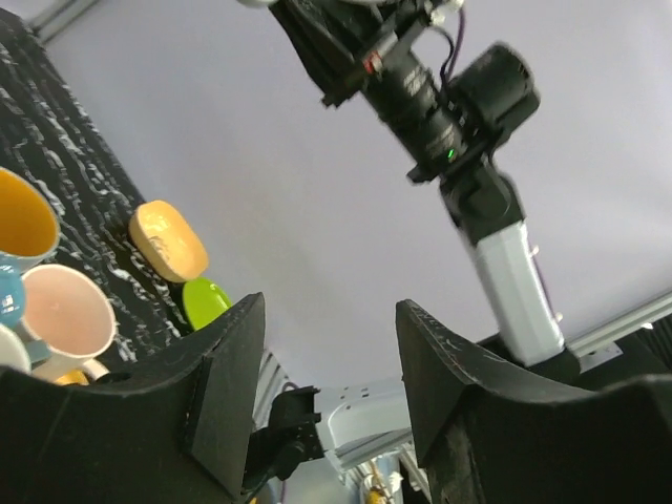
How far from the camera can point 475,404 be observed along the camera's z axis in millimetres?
70

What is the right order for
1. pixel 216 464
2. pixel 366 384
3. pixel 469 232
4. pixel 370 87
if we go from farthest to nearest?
pixel 366 384 > pixel 469 232 > pixel 370 87 > pixel 216 464

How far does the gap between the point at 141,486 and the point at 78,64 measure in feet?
2.998

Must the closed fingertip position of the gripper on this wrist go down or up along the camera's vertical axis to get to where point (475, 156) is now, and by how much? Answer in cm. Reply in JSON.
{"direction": "up", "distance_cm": 10.9}

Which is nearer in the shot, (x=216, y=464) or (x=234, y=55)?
(x=216, y=464)

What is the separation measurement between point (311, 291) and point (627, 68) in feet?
2.259

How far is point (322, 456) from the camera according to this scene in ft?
1.647

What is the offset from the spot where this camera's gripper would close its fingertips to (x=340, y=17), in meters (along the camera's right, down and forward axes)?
(0.004, -0.206, 0.169)

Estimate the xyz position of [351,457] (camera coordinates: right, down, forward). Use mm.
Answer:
(28, 406, 820)

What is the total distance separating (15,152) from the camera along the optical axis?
50.5 centimetres

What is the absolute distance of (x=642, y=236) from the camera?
76.2 centimetres

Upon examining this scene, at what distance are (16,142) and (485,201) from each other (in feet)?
1.878

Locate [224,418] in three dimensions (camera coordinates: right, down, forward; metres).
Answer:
(-0.026, 0.038, 0.094)

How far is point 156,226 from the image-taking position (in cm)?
69.2

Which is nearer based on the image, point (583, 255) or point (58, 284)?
point (58, 284)

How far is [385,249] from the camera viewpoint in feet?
2.600

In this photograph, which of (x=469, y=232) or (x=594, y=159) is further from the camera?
(x=594, y=159)

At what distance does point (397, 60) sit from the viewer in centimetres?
33.7

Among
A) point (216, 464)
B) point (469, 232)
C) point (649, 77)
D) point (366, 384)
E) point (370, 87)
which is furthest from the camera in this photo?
point (649, 77)

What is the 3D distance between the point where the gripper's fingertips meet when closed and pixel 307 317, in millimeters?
694

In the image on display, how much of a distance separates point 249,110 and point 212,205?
191mm

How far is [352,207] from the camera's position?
778 mm

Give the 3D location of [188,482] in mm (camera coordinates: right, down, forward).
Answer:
(-27, 41, 74)

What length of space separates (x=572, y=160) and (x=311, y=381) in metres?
0.668

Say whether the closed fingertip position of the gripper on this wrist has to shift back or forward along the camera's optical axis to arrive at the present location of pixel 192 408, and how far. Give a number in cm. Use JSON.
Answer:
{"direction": "back", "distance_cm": 7.6}

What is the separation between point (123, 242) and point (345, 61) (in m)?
0.456

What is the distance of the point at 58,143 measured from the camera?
1.940 feet
